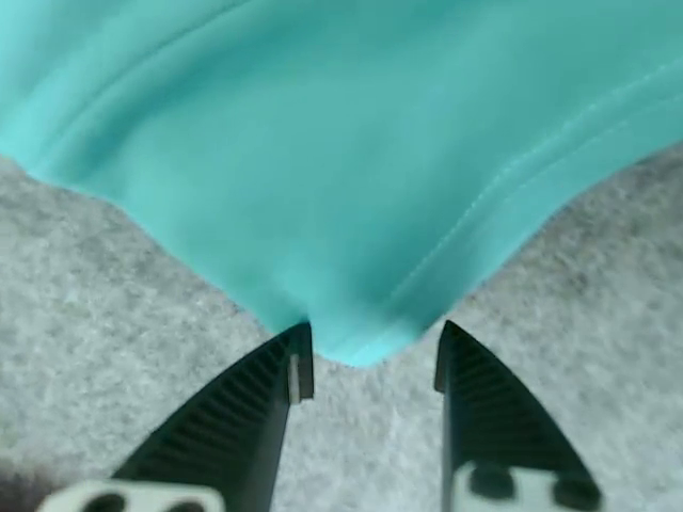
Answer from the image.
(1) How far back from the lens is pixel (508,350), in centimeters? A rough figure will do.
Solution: ~14 cm
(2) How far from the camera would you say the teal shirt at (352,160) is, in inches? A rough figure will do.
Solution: ~5 in
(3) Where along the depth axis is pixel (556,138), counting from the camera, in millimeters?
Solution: ~116 mm
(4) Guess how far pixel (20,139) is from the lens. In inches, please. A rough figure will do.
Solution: ~5 in
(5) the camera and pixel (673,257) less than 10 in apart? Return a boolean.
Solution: True
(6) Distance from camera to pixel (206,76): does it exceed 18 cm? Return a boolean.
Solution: False
